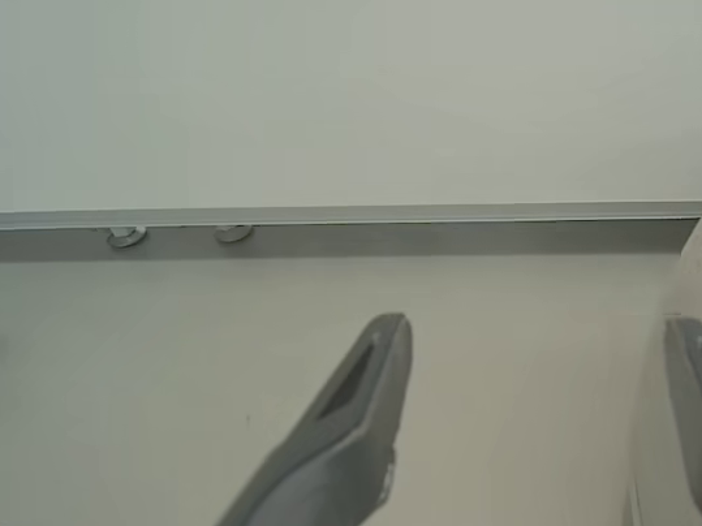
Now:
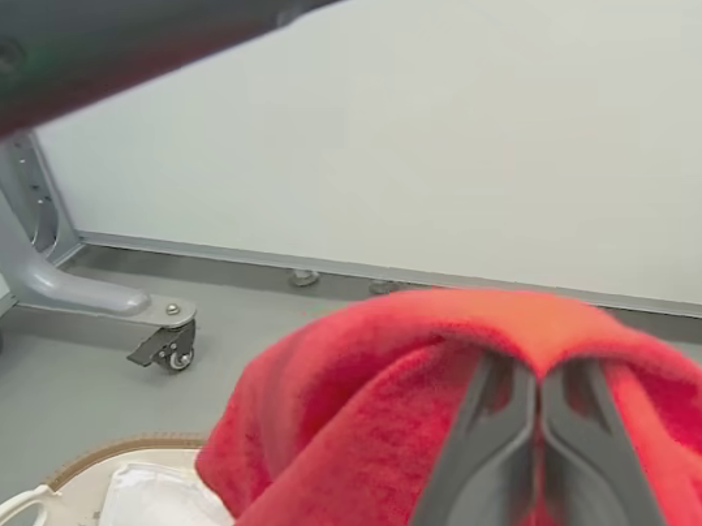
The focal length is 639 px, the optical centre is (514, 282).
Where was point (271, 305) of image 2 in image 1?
[83, 279]
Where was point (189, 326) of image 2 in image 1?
out of view
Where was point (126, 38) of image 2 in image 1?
moved
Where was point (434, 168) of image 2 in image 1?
[236, 57]
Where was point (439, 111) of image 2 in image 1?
out of view
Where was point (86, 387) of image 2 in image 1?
out of view
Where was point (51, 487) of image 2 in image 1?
out of view
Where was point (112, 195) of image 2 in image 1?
out of view
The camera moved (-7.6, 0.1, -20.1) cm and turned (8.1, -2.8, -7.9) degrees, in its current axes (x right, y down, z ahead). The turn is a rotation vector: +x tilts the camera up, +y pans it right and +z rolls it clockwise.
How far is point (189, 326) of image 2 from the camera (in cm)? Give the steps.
In image 1: out of view, so can't triangulate
Depth ≈ 72.5 cm
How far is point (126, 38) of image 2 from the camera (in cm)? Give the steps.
In image 1: it moved, so can't triangulate
Depth ≈ 9.7 cm
